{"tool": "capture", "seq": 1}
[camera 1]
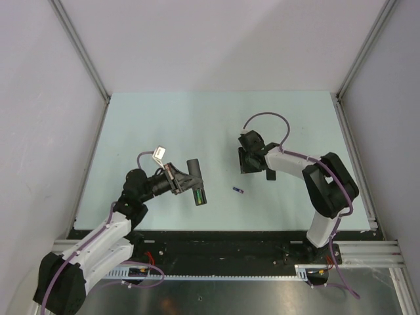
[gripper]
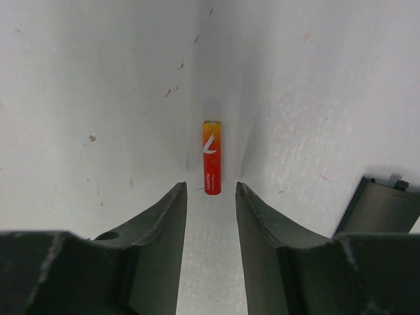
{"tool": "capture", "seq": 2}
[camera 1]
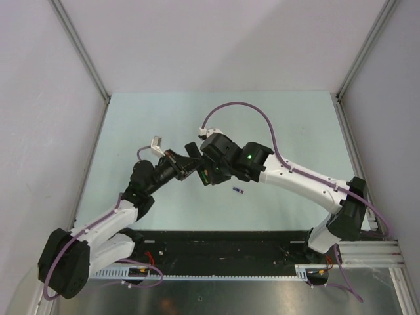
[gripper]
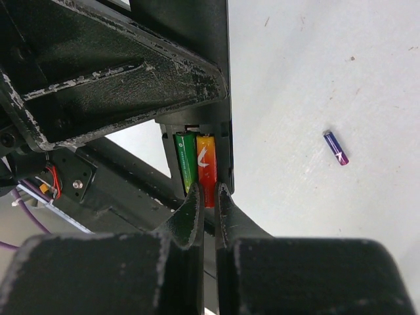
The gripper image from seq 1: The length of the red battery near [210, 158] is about four centimetres.
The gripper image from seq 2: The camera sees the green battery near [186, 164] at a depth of fourteen centimetres.
